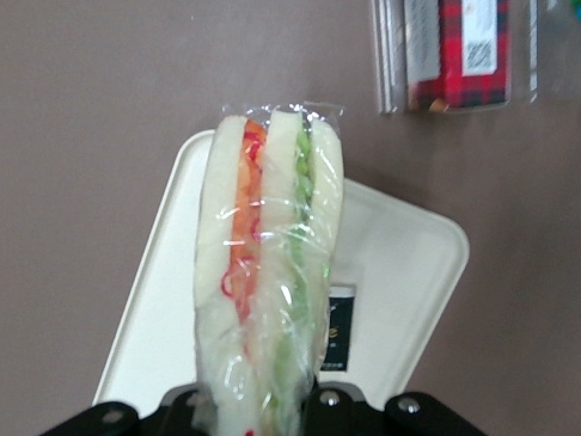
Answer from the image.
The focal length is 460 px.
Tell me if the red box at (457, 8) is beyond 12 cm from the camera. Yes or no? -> Yes.
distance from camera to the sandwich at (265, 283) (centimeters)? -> Around 14.2 cm.
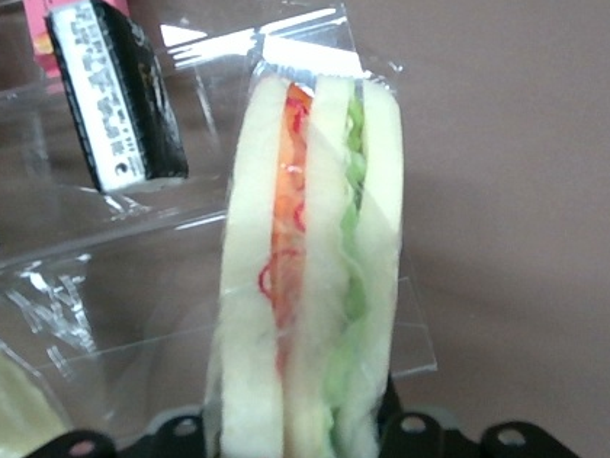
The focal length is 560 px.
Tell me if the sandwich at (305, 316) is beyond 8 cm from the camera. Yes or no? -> Yes.
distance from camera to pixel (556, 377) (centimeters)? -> Around 34.7 cm.
